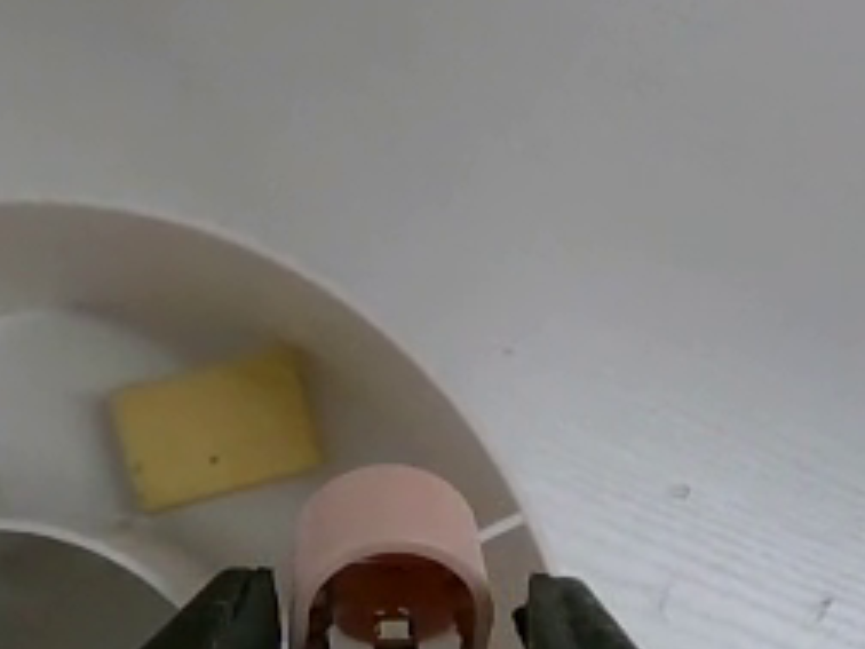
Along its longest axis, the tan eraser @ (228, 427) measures 33mm.
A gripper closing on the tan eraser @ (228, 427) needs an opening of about 22mm.
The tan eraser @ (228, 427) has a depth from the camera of 236mm.
